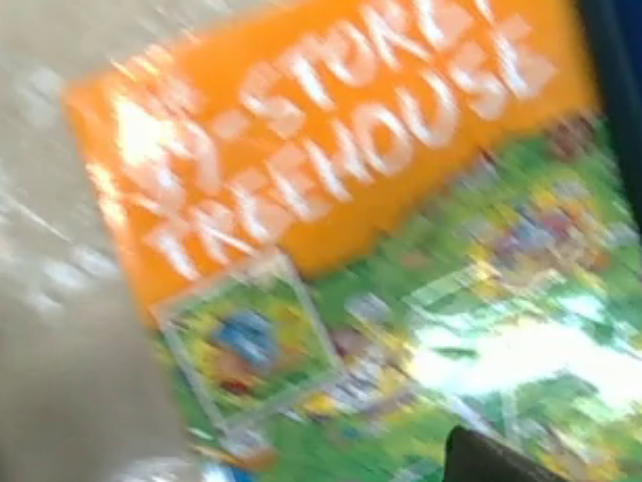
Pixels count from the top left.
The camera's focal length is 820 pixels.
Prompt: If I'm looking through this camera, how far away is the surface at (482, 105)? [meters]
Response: About 0.221 m.

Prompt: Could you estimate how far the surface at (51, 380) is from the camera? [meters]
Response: About 0.243 m.

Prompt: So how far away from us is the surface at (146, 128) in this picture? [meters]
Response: About 0.218 m.

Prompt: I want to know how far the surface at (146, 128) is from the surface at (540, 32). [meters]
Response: About 0.102 m.

